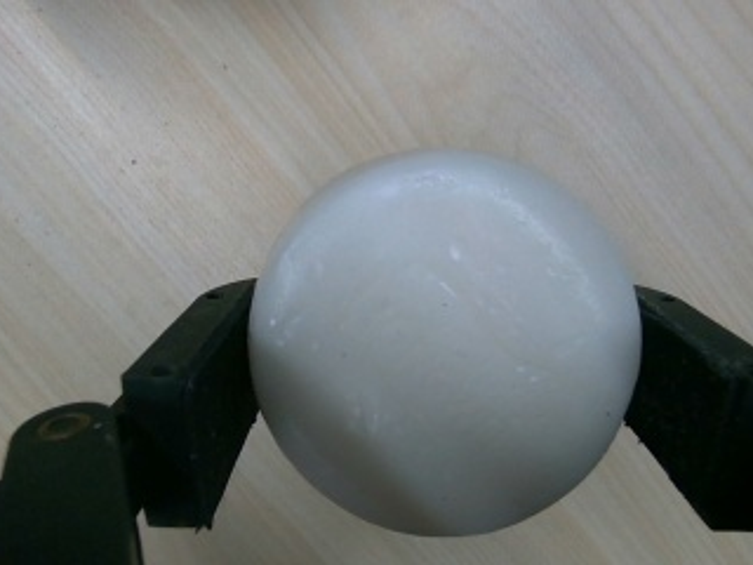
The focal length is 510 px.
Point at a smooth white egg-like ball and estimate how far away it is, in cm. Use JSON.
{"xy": [443, 328], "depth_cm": 7.5}
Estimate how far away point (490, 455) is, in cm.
7.8
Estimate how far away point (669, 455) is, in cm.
7.9
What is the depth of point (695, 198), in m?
0.17
